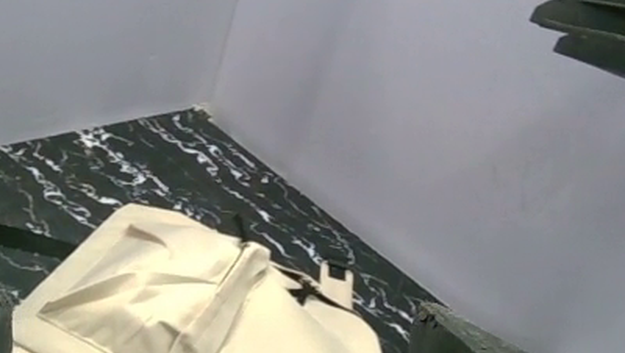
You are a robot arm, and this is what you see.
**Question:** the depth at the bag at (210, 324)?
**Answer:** 68.6 cm

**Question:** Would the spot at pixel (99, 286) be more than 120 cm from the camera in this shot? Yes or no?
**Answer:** no

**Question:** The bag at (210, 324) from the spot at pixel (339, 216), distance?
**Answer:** 46.2 cm

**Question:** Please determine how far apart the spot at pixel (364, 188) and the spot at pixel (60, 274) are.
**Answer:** 54.6 cm

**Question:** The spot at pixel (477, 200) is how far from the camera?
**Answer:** 100.4 cm

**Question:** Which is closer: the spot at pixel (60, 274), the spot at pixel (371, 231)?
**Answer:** the spot at pixel (60, 274)

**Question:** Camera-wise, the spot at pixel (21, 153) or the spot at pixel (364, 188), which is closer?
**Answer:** the spot at pixel (21, 153)

